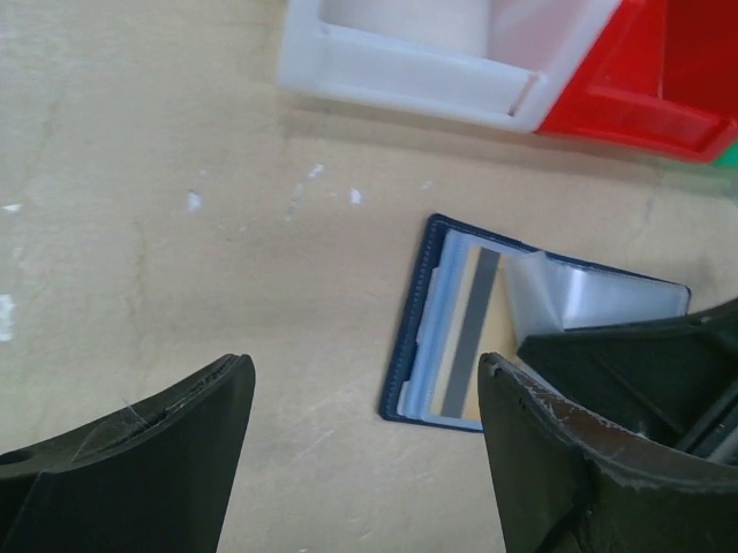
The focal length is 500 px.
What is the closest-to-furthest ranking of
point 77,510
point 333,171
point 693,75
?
point 77,510 → point 333,171 → point 693,75

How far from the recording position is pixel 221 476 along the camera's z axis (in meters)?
0.120

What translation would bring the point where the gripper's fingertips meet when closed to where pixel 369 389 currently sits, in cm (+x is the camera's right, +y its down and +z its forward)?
(0.2, 2.9, 9.2)

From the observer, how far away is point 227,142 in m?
0.214

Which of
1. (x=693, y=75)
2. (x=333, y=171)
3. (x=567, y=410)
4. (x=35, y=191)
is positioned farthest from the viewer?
(x=693, y=75)

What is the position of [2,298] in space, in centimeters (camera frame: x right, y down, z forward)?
(-13.8, 0.9, 19.0)

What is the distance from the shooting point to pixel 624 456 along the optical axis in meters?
0.071

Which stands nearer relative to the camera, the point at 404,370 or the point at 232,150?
the point at 232,150

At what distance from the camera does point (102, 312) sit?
0.201 metres

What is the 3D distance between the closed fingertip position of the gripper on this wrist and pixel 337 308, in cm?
8.7

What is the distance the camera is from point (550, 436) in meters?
0.084

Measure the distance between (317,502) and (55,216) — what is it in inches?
6.60

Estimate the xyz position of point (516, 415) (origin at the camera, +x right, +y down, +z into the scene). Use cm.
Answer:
(3.2, 3.0, 10.6)

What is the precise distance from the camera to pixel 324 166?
228 millimetres

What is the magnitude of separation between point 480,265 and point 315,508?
0.472ft

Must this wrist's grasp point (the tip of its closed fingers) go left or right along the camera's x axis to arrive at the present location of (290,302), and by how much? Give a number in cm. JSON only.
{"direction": "left", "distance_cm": 3.4}

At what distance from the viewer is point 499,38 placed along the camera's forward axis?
240 millimetres

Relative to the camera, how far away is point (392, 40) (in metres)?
0.185

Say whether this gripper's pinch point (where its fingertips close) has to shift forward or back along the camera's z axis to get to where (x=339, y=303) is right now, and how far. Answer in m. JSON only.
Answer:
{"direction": "forward", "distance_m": 0.085}

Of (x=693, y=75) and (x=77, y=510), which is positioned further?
(x=693, y=75)

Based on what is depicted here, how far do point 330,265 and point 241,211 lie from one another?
0.046 metres

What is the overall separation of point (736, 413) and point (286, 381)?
7.05 inches

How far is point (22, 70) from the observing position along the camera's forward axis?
189 millimetres

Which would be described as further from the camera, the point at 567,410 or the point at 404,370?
the point at 404,370

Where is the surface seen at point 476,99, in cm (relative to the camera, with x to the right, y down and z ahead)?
(4.6, -7.6, 21.0)

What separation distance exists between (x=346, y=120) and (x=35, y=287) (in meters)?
0.145

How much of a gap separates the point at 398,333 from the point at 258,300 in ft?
0.226
